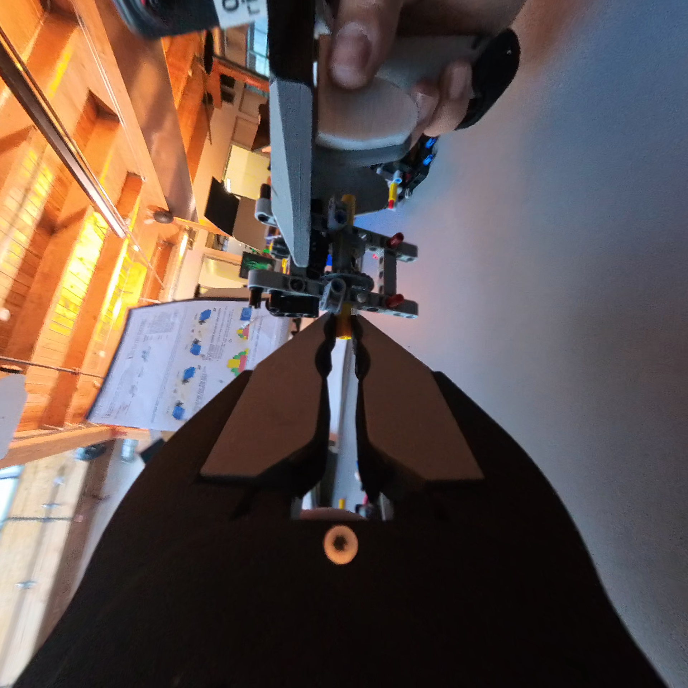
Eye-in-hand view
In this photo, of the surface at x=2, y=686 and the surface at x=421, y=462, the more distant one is the surface at x=2, y=686.
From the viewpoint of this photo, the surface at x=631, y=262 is 10 centimetres away.
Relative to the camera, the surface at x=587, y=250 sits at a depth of 12 centimetres.
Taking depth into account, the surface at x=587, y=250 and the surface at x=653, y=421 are 7 centimetres apart.
